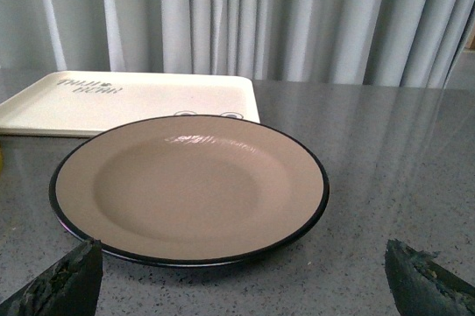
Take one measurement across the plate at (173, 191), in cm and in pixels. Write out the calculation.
Physical span ≈ 21.3 cm
Edge pixels: (50, 191), (328, 191)
Span in the image = 328 − 50 = 278 px
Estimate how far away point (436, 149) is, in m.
0.445
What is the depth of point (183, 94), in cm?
61.1
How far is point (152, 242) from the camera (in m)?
0.224
